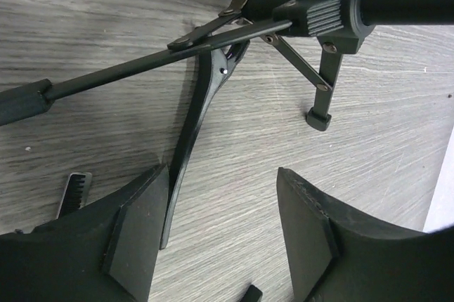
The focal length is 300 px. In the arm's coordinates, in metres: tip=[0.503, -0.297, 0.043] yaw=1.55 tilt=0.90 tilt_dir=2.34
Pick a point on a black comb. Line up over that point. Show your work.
Black comb: pixel (80, 178)
Going straight down, the gripper lands at: (194, 160)
Gap right in the picture ≈ -0.058 m
Gap up in the picture ≈ 0.007 m, after correcting for the viewing angle (in raw pixels, the point is below the landing spot)
Picture right, in the arm's axes = (cos(yaw), sin(yaw)) = (cos(1.55), sin(1.55)) = (0.021, 1.000)
Picture up, in the arm's axes = (-sin(yaw), cos(yaw)) = (-1.000, 0.021)
Move = gap right × picture right + gap up × picture up = -0.058 × (0.021, 1.000) + 0.007 × (-1.000, 0.021) = (-0.008, -0.058) m
New position = tip + move = (0.503, -0.297) + (-0.008, -0.058) = (0.495, -0.355) m
Length of the move = √((-0.008)² + (-0.058)²) = 0.059 m
Lined up before the move (within 0.02 m)? 0.059 ≥ 0.02, so no
